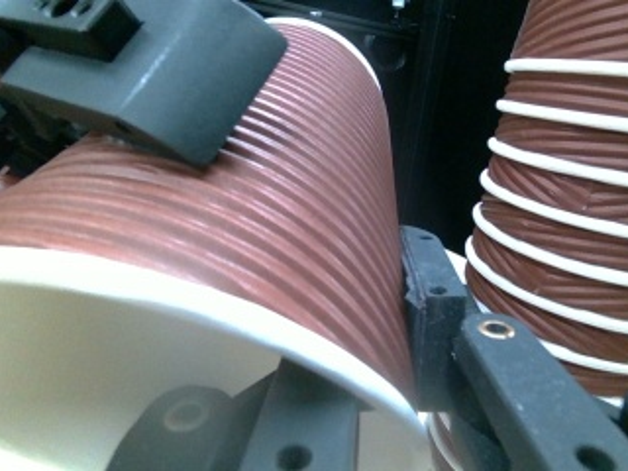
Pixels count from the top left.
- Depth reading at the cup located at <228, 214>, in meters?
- Close to 0.063 metres.
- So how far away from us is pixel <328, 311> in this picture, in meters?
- Its depth is about 0.061 metres.
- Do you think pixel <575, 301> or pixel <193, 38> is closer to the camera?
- Pixel <193, 38> is nearer the lens.
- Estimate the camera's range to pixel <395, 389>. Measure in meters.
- Around 0.066 metres.
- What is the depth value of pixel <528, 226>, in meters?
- The camera is 0.132 metres from pixel <528, 226>.
